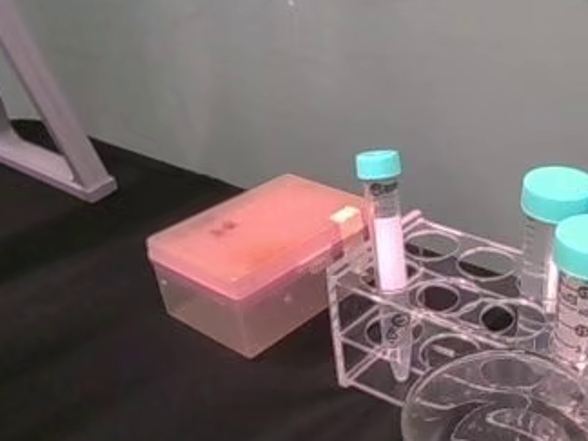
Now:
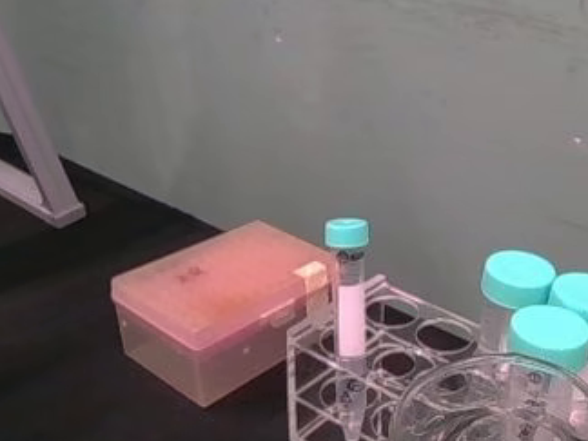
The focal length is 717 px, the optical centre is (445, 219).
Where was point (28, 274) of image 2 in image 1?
[66, 248]
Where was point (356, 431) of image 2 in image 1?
[405, 366]
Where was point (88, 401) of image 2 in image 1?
[136, 361]
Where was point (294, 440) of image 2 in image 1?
[344, 382]
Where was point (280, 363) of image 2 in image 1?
[323, 310]
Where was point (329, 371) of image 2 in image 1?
[372, 309]
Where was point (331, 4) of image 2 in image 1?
out of view
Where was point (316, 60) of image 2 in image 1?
[331, 19]
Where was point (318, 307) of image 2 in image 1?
[355, 250]
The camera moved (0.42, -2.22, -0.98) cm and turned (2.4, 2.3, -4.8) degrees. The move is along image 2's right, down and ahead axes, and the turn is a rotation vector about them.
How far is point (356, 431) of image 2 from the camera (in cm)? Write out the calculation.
Match in image 1: (405, 366)
Lens distortion: small
Corrected for the turn = (405, 366) rotated by (-2.4, -2.3, 4.8) degrees = (362, 393)
Shift in y = 393 - 431 = -38 px
Pixels from centre = 393 - 219 = 174 px
Depth = (focal length * move down - pixels from centre * move ahead) / shift = (717 * (-2.22) - 174 * (-0.98)) / (-38) = (-1591.74 - (-170.52)) / (-38) = -1421.22 / (-38) = 37.4 cm
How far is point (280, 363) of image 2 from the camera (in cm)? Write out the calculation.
Match in image 1: (323, 310)
Lens distortion: small
Corrected for the turn = (323, 310) rotated by (-2.4, -2.3, 4.8) degrees = (284, 330)
Shift in y = 330 - 363 = -33 px
Pixels from centre = 330 - 219 = 111 px
Depth = (focal length * move down - pixels from centre * move ahead) / shift = (717 * (-2.22) - 111 * (-0.98)) / (-33) = (-1591.74 - (-108.78)) / (-33) = -1482.96 / (-33) = 44.9 cm
